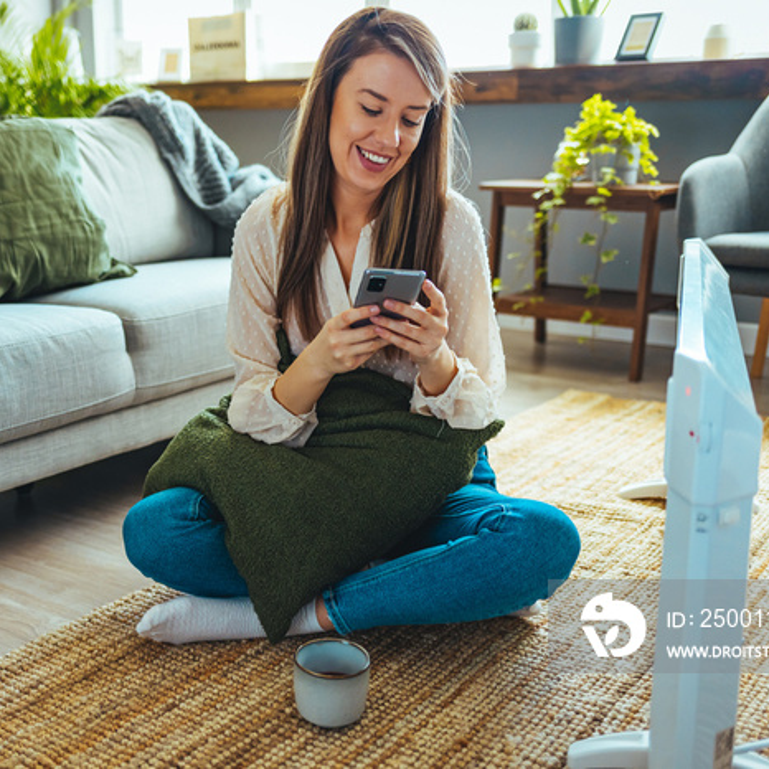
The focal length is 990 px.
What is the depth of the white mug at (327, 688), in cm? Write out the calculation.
Opposite edges: (331, 637), (331, 728)
Actual size ≈ 10.9 cm
Size in pixels = 728 - 637 = 91 px
Distance from the camera = focal length * actual size / size in pixels = 990 * 10.9 / 91 = 118.6 cm
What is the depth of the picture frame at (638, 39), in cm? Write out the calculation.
Opposite edges: (661, 13), (616, 60)
Actual size ≈ 21.8 cm
Size in pixels = sqrt((661 - 616)^2 + (60 - 13)^2) = 65 px
Distance from the camera = focal length * actual size / size in pixels = 990 * 21.8 / 65 = 332.0 cm
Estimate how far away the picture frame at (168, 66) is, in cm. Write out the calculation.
Opposite edges: (170, 48), (170, 81)
Actual size ≈ 15.6 cm
Size in pixels = 81 - 48 = 33 px
Distance from the camera = focal length * actual size / size in pixels = 990 * 15.6 / 33 = 468.0 cm
